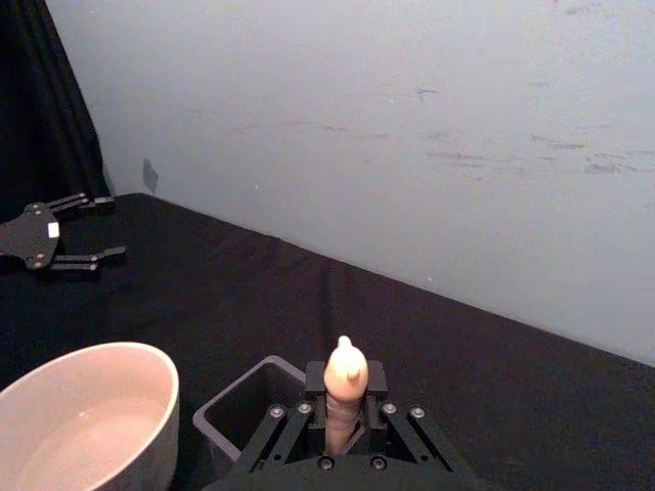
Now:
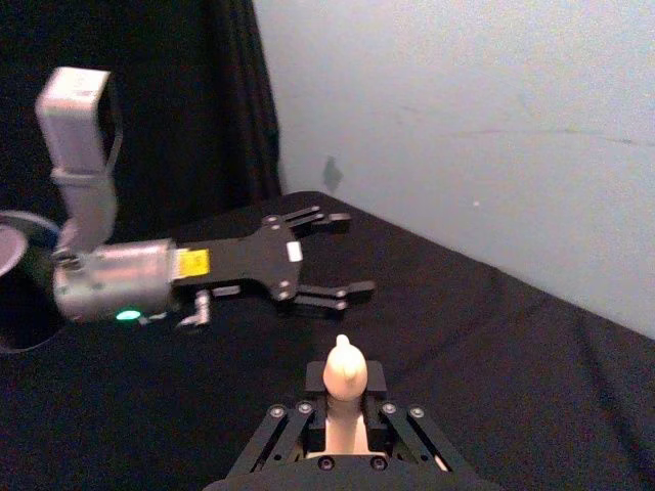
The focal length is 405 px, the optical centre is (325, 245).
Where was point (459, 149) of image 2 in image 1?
[236, 143]
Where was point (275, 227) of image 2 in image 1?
[38, 212]
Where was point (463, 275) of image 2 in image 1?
[250, 247]
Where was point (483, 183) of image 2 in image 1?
[257, 170]
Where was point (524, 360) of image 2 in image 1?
[279, 301]
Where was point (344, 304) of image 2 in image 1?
[96, 265]
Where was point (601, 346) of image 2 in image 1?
[336, 282]
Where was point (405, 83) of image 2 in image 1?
[189, 88]
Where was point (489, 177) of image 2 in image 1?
[260, 164]
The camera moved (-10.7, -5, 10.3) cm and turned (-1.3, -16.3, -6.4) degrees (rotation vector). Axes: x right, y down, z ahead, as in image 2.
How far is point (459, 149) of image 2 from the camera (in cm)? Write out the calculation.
Same point in image 1: (236, 143)
Lens distortion: small
Without the rotation = (236, 143) rotated by (1.3, 16.3, 6.4) degrees = (365, 132)
Shift in x = 365 - 459 = -94 px
Pixels from centre = 365 - 325 = 40 px
Depth = (focal length * move right - pixels from centre * move ahead) / shift = (405 * (-10.7) - 40 * 10.3) / (-94) = (-4333.5 - 412) / (-94) = -4745.5 / (-94) = 50.5 cm
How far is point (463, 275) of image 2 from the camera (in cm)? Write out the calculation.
Same point in image 1: (250, 247)
Lens distortion: small
Without the rotation = (250, 247) rotated by (1.3, 16.3, 6.4) degrees = (367, 236)
Shift in x = 367 - 463 = -96 px
Pixels from centre = 367 - 325 = 42 px
Depth = (focal length * move right - pixels from centre * move ahead) / shift = (405 * (-10.7) - 42 * 10.3) / (-96) = (-4333.5 - 432.6) / (-96) = -4766.1 / (-96) = 49.6 cm
